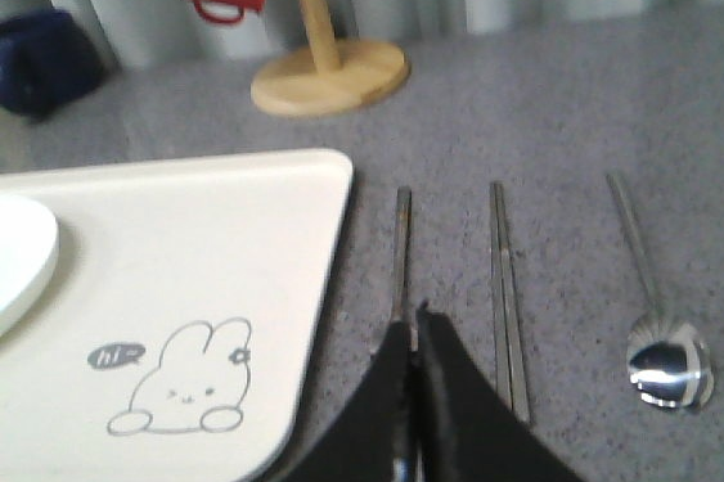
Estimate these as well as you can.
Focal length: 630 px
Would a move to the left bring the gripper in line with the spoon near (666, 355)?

no

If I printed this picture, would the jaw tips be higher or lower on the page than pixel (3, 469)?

higher

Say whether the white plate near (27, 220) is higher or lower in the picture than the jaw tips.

higher

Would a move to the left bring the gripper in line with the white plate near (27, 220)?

yes

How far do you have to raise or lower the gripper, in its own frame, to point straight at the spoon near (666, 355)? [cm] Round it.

down 10 centimeters

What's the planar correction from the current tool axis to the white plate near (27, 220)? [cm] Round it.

left 27 centimeters, down 11 centimeters

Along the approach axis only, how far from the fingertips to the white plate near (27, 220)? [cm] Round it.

32 centimeters

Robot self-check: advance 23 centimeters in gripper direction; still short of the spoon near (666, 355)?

no

